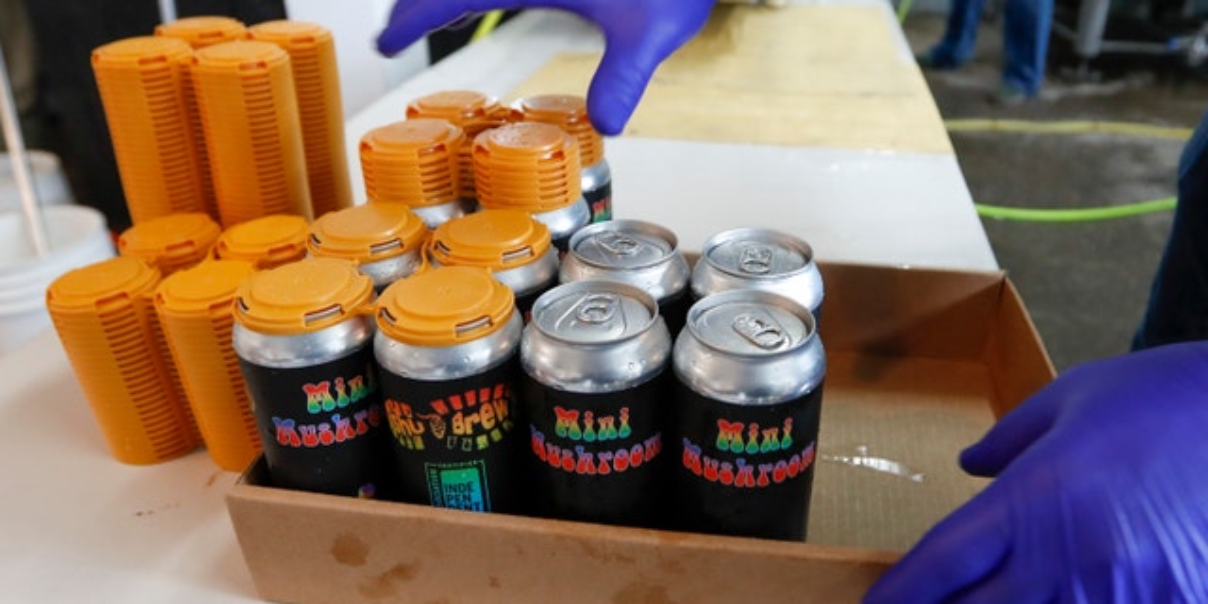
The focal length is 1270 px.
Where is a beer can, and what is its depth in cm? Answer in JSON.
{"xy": [746, 416], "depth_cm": 56.0}
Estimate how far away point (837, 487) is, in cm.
73.6
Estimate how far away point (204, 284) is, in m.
0.668
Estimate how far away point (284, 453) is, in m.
0.613
